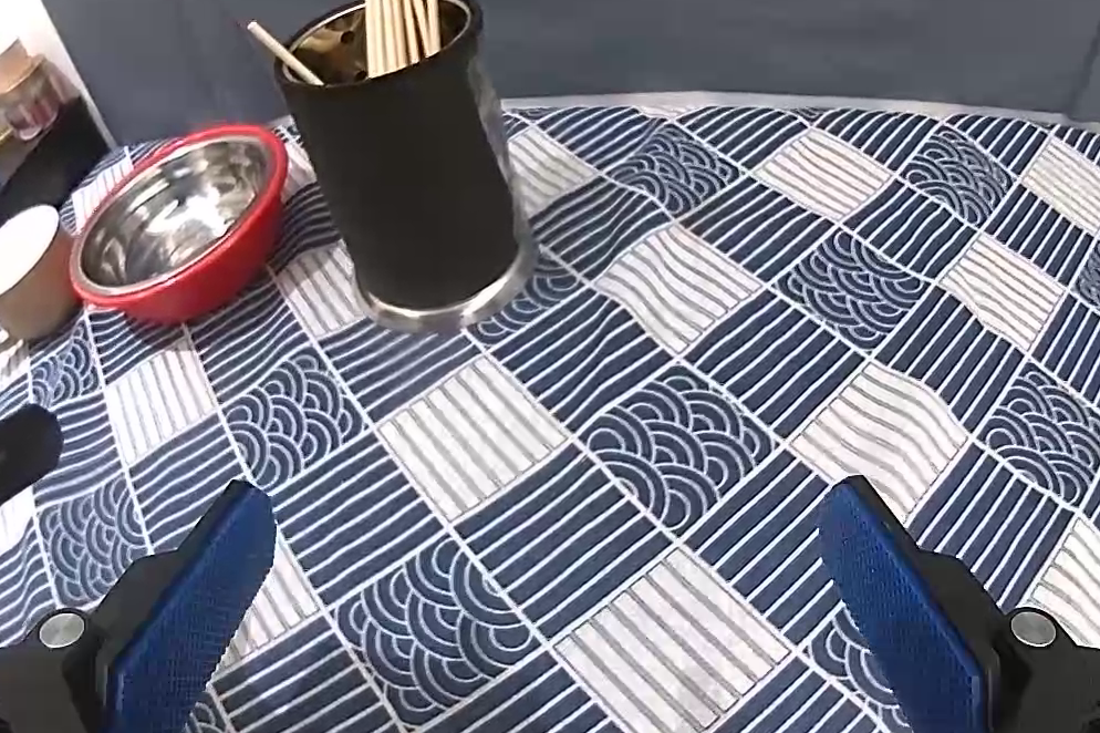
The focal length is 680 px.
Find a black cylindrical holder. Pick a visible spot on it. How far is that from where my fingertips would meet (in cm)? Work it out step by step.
Where the fingertips would meet: pixel (544, 483), depth: about 12.9 cm
Black cylindrical holder: pixel (407, 150), depth: about 31.7 cm
Forward = object depth - fingertip depth = 31.7 - 12.9 = 18.8 cm
Right of the fingertips: about -6.3 cm
Down from the fingertips: about -10.6 cm
Straight-line distance = sqrt(forward^2 + right^2 + down^2) = sqrt(18.8^2 + (-6.3)^2 + (-10.6)^2) = 22.5 cm
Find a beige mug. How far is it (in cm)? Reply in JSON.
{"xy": [20, 280], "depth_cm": 39.3}
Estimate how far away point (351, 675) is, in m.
0.27
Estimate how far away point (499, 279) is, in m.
0.40
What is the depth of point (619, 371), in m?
0.36
